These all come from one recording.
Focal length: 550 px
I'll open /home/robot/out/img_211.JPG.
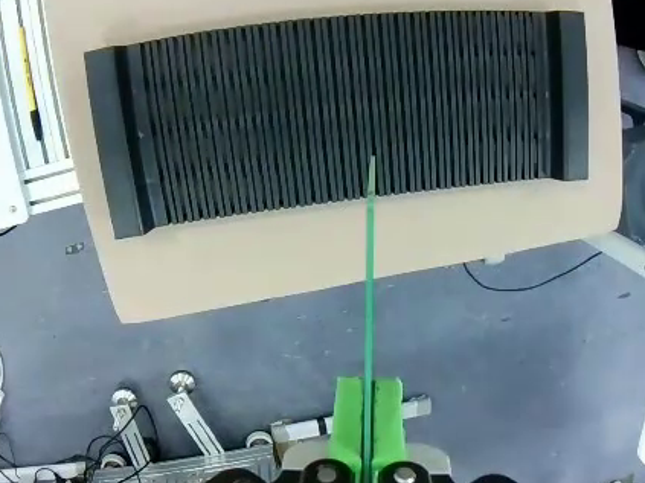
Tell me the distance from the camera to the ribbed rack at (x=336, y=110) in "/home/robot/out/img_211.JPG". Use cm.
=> 51.1 centimetres
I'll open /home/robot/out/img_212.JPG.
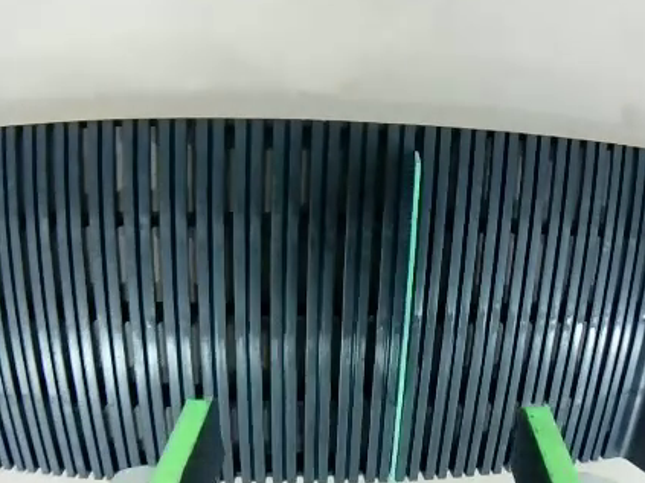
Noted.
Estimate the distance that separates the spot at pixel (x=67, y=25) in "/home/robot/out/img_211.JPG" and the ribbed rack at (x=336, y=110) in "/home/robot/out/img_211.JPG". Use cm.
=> 28.4 centimetres
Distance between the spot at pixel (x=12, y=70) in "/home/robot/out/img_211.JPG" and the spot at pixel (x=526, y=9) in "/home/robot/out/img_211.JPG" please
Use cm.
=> 61.3 centimetres
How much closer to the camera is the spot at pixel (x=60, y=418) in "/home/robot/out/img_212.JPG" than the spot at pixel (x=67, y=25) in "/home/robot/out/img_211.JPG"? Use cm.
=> 23.1 centimetres
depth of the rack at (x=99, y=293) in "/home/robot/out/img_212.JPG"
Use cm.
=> 23.1 centimetres
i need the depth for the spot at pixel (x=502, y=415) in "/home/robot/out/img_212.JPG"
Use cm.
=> 26.4 centimetres
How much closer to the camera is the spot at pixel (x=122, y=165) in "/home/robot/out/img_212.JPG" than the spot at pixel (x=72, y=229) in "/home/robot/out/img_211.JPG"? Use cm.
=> 119.2 centimetres
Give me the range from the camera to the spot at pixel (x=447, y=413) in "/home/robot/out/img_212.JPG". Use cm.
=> 25.9 centimetres
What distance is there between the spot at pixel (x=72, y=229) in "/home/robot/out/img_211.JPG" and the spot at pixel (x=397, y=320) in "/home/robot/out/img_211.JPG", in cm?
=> 97.8 centimetres
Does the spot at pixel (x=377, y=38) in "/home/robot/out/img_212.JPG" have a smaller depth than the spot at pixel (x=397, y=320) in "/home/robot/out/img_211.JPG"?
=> Yes
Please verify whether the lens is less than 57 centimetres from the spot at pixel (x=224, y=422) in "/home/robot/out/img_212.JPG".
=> Yes
